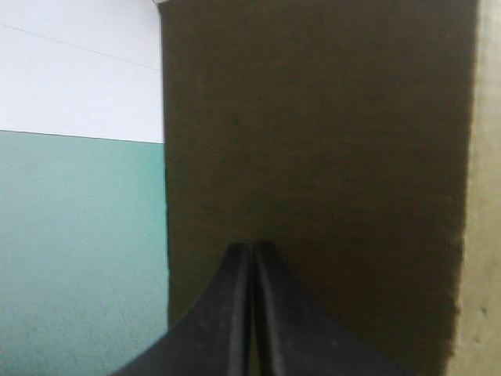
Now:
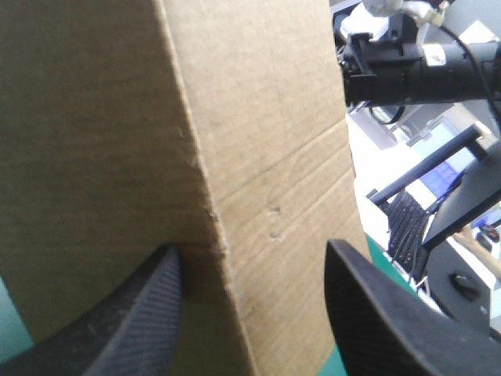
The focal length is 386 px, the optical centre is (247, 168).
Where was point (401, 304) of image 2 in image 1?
on the gripper
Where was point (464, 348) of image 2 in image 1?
on the gripper
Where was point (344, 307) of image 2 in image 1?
on the gripper
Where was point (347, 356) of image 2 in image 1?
on the gripper
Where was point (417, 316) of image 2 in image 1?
on the gripper
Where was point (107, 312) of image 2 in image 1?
on the gripper
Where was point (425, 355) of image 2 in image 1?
on the gripper
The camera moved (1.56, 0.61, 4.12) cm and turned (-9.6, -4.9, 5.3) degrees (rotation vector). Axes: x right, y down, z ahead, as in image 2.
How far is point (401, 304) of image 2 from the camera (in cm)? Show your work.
Same point in image 1: it moves with the camera, so can't triangulate
Estimated depth ≈ 8.1 cm
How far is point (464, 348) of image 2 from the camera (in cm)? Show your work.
Same point in image 1: it moves with the camera, so can't triangulate
Estimated depth ≈ 6.4 cm
